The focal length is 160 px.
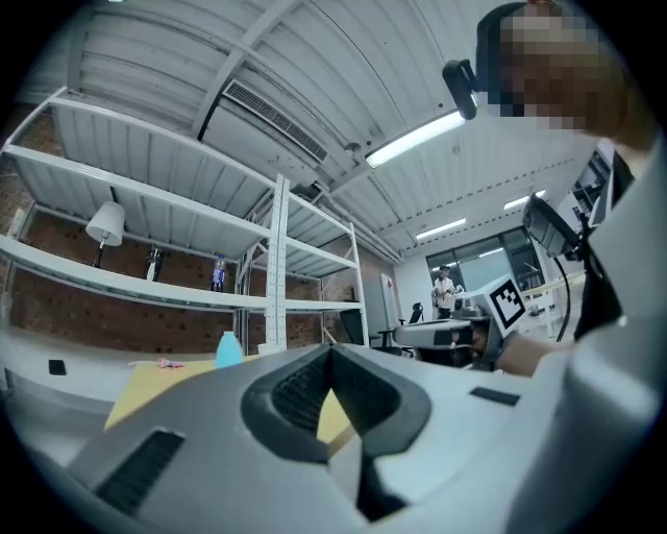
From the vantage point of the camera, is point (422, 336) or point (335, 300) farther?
point (335, 300)

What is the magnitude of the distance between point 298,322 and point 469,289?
15.042 feet

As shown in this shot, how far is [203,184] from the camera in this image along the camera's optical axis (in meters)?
0.895

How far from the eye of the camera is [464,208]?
250.0 cm

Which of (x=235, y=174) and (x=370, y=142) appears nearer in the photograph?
(x=235, y=174)

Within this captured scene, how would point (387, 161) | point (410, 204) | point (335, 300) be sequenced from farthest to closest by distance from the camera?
point (410, 204), point (335, 300), point (387, 161)

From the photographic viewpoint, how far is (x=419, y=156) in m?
1.785

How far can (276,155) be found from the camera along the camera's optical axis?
1427 millimetres

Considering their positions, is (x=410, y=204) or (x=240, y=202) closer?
(x=240, y=202)

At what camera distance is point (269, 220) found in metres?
1.108

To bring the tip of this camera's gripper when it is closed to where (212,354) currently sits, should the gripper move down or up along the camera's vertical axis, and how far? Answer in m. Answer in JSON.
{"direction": "down", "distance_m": 0.571}

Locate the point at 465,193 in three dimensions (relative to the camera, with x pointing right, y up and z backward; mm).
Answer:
(2608, 1430, -2373)

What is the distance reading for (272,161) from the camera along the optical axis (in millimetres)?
1476

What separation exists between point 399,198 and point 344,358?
3084 millimetres

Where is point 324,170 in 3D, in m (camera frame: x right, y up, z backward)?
(-0.099, 1.351, -2.017)

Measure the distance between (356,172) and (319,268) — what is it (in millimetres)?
1438

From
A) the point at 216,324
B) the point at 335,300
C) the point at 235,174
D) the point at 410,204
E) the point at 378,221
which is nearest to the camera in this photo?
the point at 235,174

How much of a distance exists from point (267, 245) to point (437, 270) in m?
4.634

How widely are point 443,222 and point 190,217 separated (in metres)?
4.444

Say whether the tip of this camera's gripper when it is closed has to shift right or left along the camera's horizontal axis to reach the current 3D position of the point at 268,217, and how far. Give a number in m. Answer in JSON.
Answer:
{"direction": "left", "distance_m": 0.481}

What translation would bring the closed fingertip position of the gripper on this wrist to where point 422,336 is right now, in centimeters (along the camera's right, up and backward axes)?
(10.2, -3.1, -5.7)

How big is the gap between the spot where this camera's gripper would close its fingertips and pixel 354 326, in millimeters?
1893

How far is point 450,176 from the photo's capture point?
6.743 ft

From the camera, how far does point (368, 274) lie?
3.302m

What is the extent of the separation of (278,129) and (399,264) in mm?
4692

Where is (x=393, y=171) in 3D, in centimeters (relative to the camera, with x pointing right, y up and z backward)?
(91.8, 141.6, -205.5)

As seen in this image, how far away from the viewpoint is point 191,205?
0.575 meters
